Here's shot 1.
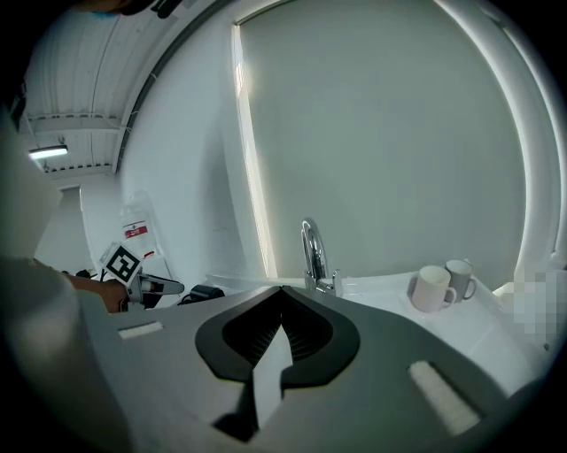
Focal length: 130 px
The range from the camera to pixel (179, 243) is 67.2 cm.
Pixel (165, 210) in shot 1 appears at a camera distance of 68.4 cm.
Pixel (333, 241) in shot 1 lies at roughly 47.0 cm from the camera.
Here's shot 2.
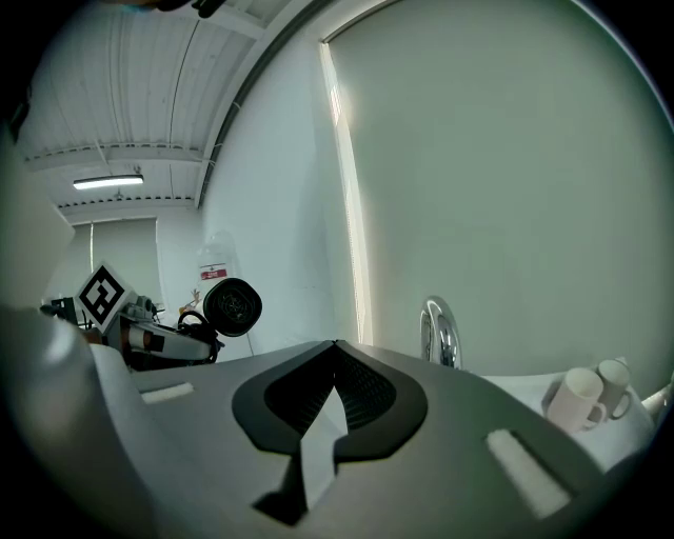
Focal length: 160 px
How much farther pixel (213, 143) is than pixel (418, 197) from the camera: 97.2 cm.
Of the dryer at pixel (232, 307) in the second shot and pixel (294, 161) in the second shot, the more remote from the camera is pixel (294, 161) in the second shot.
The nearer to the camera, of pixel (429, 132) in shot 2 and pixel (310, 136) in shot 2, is pixel (429, 132) in shot 2.
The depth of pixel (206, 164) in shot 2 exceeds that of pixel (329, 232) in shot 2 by 126.2 cm.
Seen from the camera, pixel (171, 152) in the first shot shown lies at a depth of 56.3 cm.
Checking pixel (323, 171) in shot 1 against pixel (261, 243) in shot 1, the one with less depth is pixel (323, 171) in shot 1.
